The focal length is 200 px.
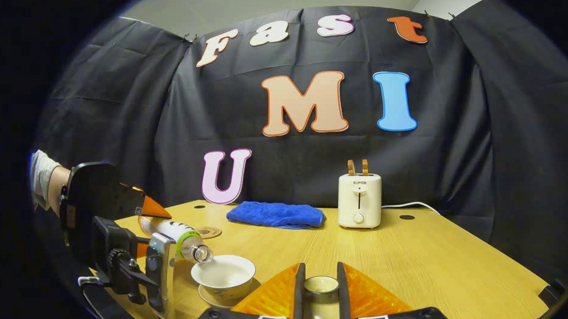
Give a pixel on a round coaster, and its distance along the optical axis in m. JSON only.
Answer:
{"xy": [208, 232], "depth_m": 0.522}

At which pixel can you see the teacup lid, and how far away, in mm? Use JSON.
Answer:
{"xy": [321, 304], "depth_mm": 88}

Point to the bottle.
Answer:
(179, 237)

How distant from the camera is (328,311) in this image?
8.1 centimetres

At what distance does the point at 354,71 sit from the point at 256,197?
86.2 centimetres

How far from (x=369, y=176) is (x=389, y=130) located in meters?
0.328

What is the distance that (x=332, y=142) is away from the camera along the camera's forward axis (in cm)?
84.7

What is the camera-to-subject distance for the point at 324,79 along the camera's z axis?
82.1 centimetres

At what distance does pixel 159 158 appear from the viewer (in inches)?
42.52

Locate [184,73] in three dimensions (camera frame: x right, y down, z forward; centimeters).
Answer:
(-70.3, -67.2, 107.1)

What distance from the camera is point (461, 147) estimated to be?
59.9 centimetres

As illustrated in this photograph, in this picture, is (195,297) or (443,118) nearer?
(195,297)

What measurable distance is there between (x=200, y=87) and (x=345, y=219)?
1.145m

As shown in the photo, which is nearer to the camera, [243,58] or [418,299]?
[418,299]

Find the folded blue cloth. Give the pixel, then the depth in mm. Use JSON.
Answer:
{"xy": [276, 214], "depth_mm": 648}

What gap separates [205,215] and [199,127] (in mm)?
603

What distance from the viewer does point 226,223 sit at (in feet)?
2.072

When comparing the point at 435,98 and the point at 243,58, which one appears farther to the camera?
the point at 243,58

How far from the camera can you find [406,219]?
579mm

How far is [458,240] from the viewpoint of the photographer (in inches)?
12.36

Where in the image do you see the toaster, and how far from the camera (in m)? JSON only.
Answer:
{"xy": [360, 200], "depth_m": 0.528}

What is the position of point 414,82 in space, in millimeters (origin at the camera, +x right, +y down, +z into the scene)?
(573, -436, 685)
